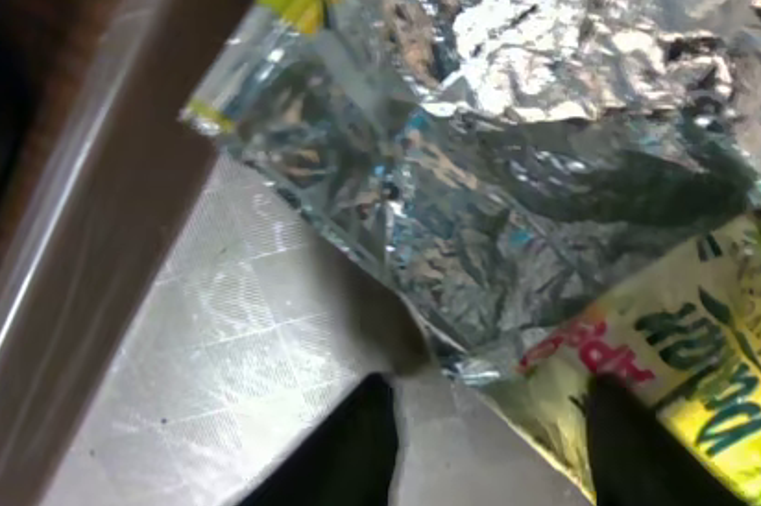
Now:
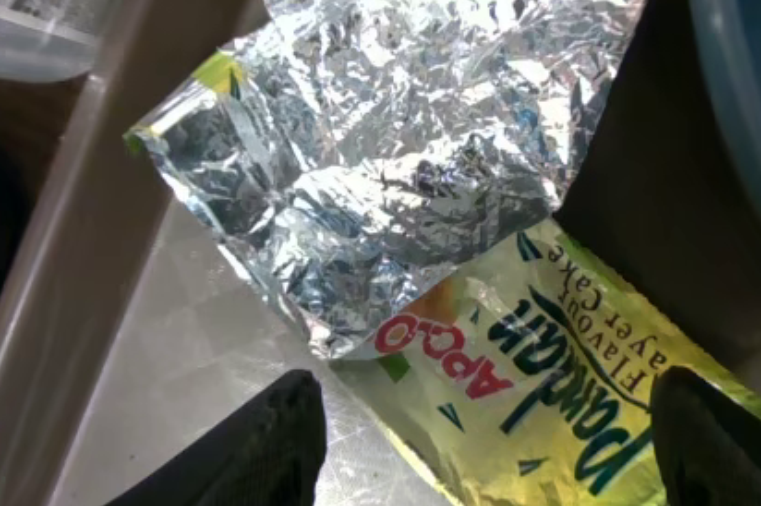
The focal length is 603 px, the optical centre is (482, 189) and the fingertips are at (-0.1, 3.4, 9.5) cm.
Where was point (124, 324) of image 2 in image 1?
[164, 271]
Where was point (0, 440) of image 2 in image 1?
[8, 399]
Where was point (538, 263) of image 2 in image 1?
[716, 262]
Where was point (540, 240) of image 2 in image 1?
[725, 235]
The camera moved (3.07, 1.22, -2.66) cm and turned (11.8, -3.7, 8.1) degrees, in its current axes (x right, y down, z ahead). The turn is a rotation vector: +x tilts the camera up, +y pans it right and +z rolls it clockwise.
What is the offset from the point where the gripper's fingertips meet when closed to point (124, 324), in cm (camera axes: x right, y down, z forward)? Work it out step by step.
Same point in image 1: (164, 271)
Lens distortion: small
Without the rotation = (164, 271) rotated by (-11.8, 3.7, -8.1) degrees = (219, 442)
Shift in y = 442 - 324 = 118 px
Pixels from centre = 442 - 189 = 253 px
Depth = (focal length * move down - pixels from centre * move ahead) / shift = (603 * 1.22 - 253 * (-2.66)) / 118 = (735.66 - (-672.98)) / 118 = 1408.64 / 118 = 11.9 cm
Right of the camera = (x - centre x) * depth / focal length = (124 - 482) * 11.9 / 603 = -7.1 cm
Down from the camera = (y - centre y) * depth / focal length = (324 - 189) * 11.9 / 603 = 2.7 cm
From the fingertips = (right, down, depth) - fingertips = (-7.1, 2.7, 11.9) - (-0.1, 3.4, 9.5) = (-7.0, -0.7, 2.4) cm
Would the fingertips close on that exact spot? no
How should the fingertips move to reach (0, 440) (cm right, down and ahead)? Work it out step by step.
Same point in image 1: (8, 399)
Lens distortion: small
Without the rotation = (8, 399) rotated by (-11.8, 3.7, -8.1) degrees = (65, 606)
Shift in y = 606 - 440 = 166 px
Pixels from centre = 606 - 189 = 417 px
Depth = (focal length * move down - pixels from centre * move ahead) / shift = (603 * 1.22 - 417 * (-2.66)) / 166 = (735.66 - (-1109.22)) / 166 = 1844.88 / 166 = 11.1 cm
Right of the camera ≈ -9.0 cm
Down from the camera ≈ 4.7 cm
From the fingertips = (right, down, depth) - fingertips = (-9.0, 4.7, 11.1) - (-0.1, 3.4, 9.5) = (-8.9, 1.3, 1.6) cm
Would the fingertips close on that exact spot? no
